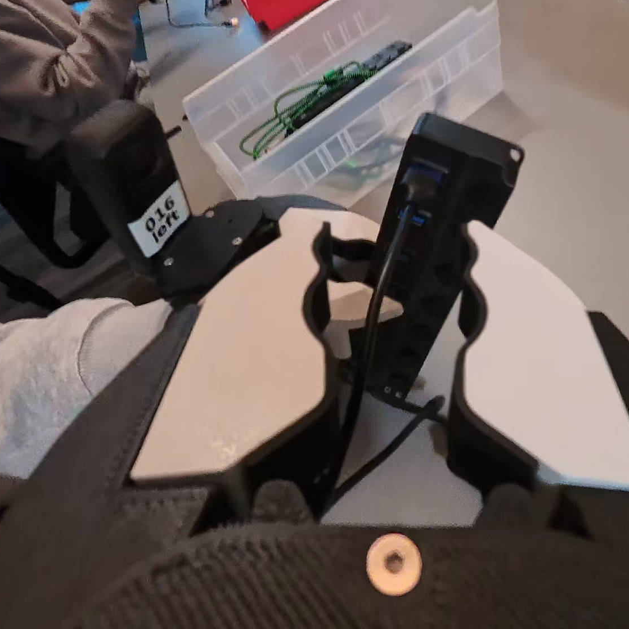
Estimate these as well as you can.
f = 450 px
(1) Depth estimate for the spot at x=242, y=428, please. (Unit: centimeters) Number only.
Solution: 7.5
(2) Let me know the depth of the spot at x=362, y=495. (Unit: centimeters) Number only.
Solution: 28.6
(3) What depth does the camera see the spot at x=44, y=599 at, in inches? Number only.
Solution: 2.4
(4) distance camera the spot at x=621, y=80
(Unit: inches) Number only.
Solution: 13.6
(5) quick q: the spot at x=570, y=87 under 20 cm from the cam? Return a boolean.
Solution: False
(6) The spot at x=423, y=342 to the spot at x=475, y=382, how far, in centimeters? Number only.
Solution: 16.1
